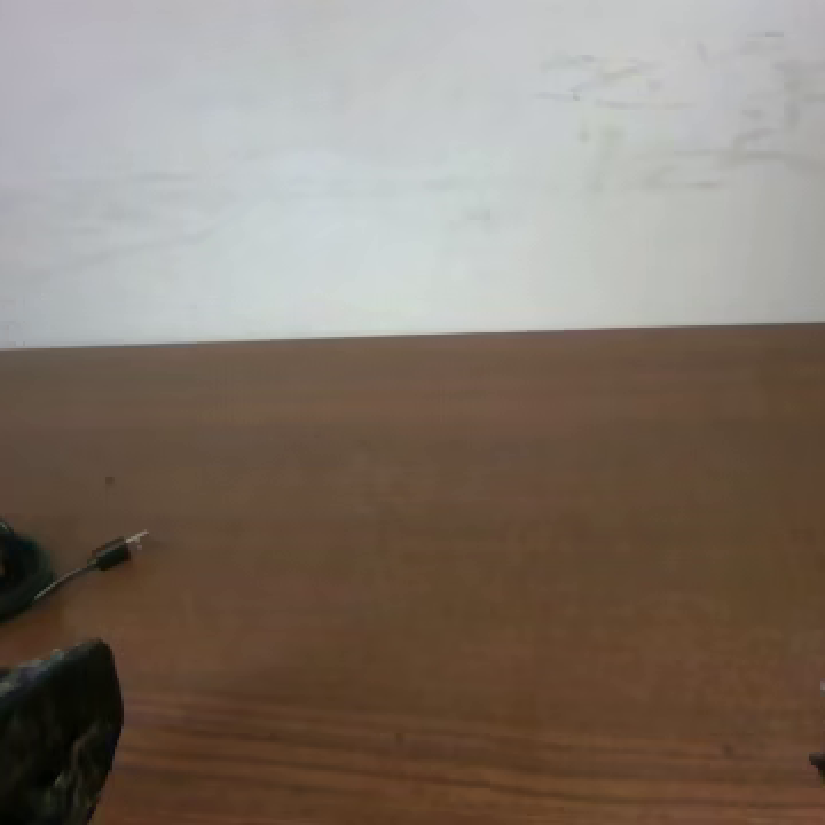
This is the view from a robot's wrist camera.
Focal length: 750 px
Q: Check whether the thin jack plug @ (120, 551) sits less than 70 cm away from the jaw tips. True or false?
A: true
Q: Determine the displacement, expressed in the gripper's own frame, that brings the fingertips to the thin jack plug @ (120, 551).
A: 19.8 cm to the left / 16.4 cm down / 25.9 cm forward
